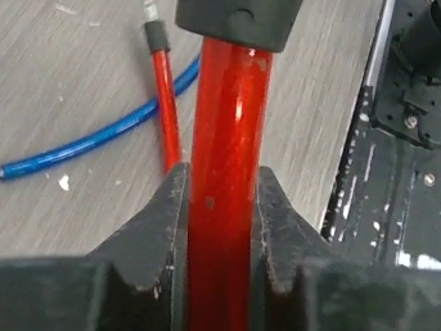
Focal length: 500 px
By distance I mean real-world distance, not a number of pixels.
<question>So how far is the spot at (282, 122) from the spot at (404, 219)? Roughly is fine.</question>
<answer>roughly 132 mm</answer>
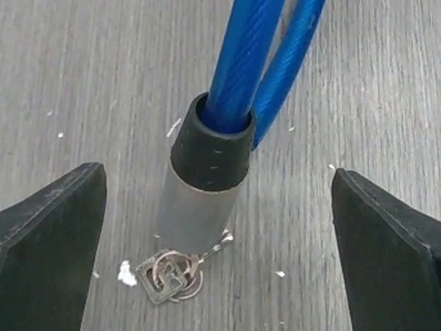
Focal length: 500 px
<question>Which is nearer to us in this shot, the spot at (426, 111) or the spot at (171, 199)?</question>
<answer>That would be the spot at (171, 199).</answer>
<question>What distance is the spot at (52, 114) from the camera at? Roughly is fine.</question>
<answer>Approximately 227 mm.</answer>
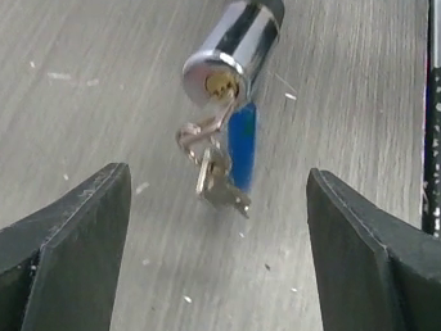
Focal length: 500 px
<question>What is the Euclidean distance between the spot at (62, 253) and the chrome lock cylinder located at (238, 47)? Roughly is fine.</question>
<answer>Approximately 98 mm.</answer>
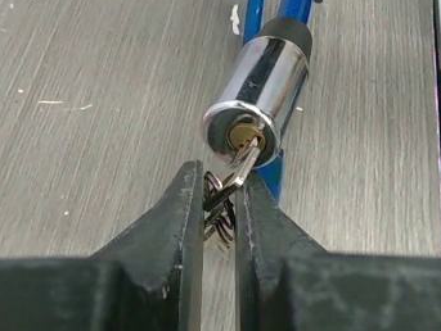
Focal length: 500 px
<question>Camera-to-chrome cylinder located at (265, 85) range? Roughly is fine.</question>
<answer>That's 148 mm.</answer>
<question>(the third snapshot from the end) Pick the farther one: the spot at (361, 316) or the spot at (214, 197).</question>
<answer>The spot at (214, 197) is deeper.</answer>
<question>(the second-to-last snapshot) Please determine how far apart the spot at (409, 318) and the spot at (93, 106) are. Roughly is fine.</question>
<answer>Around 316 mm.</answer>
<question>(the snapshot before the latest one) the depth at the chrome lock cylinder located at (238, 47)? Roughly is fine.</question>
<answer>It's 163 mm away.</answer>
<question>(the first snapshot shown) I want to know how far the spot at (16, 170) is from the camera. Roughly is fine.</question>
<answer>Roughly 345 mm from the viewpoint.</answer>
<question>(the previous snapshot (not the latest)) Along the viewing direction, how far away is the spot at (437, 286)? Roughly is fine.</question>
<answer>Around 65 mm.</answer>
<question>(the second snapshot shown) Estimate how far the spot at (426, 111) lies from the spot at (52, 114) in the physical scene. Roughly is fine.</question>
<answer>That's roughly 167 mm.</answer>
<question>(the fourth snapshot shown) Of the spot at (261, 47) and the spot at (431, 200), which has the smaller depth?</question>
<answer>The spot at (261, 47), I think.</answer>
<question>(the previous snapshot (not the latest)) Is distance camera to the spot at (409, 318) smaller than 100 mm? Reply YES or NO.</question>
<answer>YES</answer>
